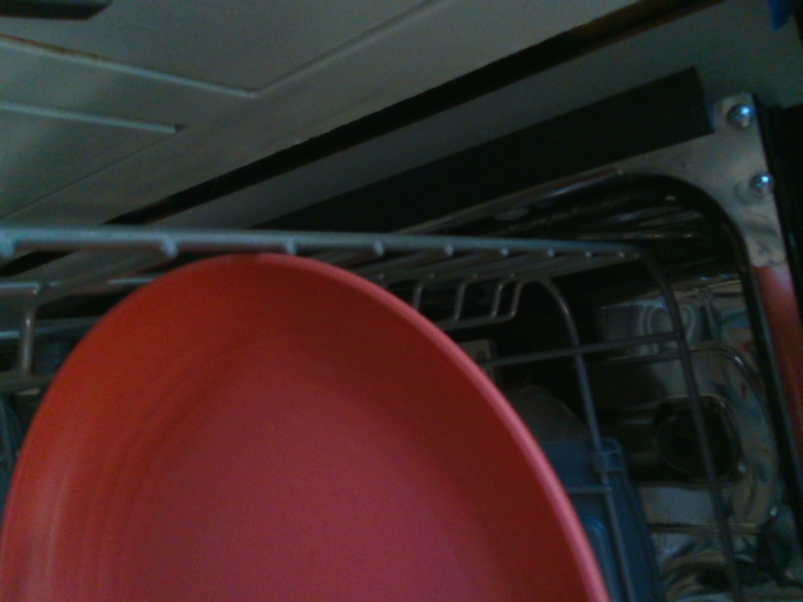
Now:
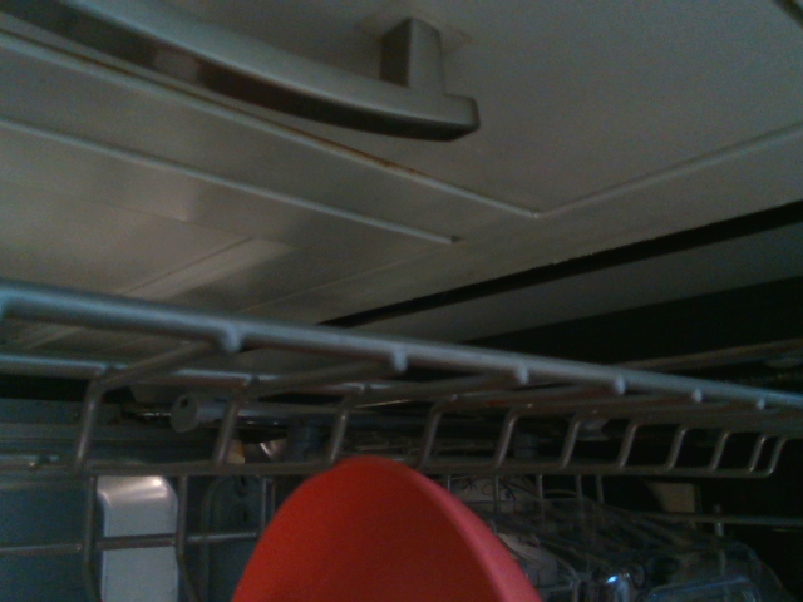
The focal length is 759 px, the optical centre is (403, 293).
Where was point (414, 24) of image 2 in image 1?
out of view
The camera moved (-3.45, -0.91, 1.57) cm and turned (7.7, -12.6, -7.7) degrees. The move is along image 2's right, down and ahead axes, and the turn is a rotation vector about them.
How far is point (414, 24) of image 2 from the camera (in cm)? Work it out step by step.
In image 1: out of view, so can't triangulate
Depth by eye ~ 16.4 cm
